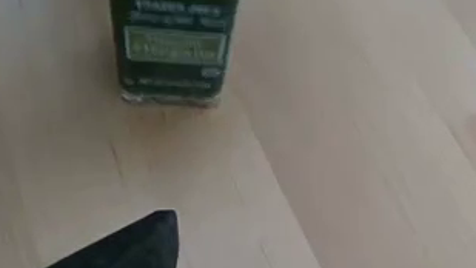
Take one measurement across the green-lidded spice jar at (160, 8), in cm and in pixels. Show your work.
Physical size ≈ 4.0 cm
Endpoints: (111, 3), (235, 18)
Size in the image = √((235 - 111)² + (18 - 3)²) = 125 px
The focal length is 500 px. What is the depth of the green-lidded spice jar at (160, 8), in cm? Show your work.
Depth = focal length · physical size / size in the image = 500 · 4.0 / 125 = 16.0 cm
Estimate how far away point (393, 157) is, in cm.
23.3
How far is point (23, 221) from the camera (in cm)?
18.2
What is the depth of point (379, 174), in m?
0.227
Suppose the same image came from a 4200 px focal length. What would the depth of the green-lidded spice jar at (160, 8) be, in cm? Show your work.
Depth = focal length · physical size / size in the image = 4200 · 4.0 / 125 = 134.4 cm
